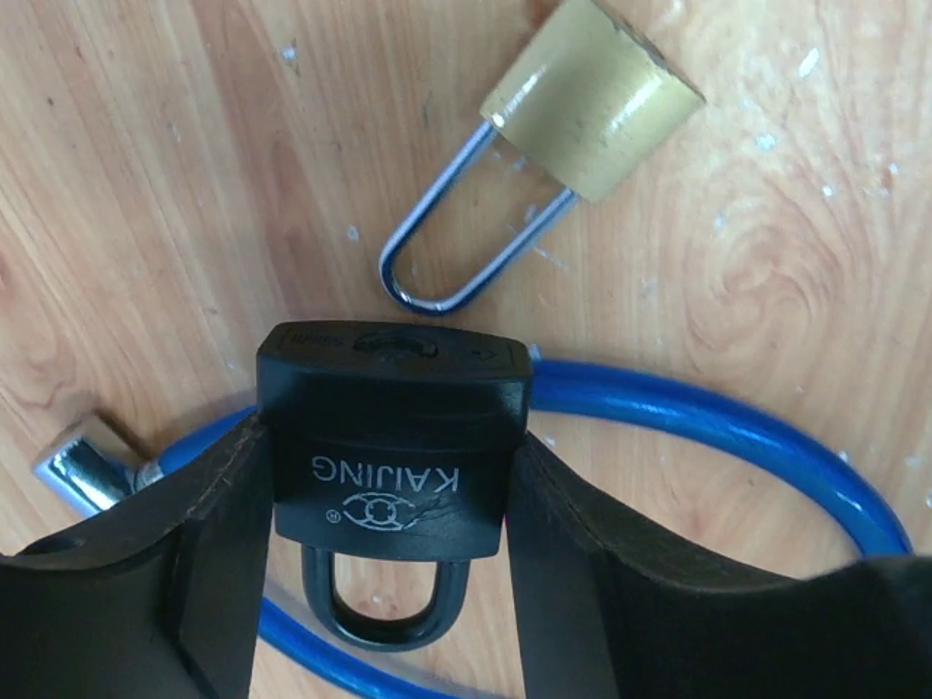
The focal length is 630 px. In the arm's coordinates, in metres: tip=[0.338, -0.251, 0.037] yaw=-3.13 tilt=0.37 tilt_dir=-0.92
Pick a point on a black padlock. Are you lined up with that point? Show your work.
Black padlock: pixel (392, 401)
Spot straight below the gripper: (394, 434)
Error right in the image ≈ 0.004 m
Error up in the image ≈ 0.022 m
Image right, in the arm's axes = (cos(yaw), sin(yaw)) = (cos(-3.13), sin(-3.13)) = (-1.000, -0.012)
Image up, in the arm's axes = (-sin(yaw), cos(yaw)) = (0.012, -1.000)
Move = error right × image right + error up × image up = 0.004 × (-1.000, -0.012) + 0.022 × (0.012, -1.000) = (-0.004, -0.022) m
New position = tip + move = (0.338, -0.251) + (-0.004, -0.022) = (0.334, -0.273) m
Length of the move = √((-0.004)² + (-0.022)²) = 0.022 m
Lined up (within 0.02 m)? 0.022 ≥ 0.02, so no
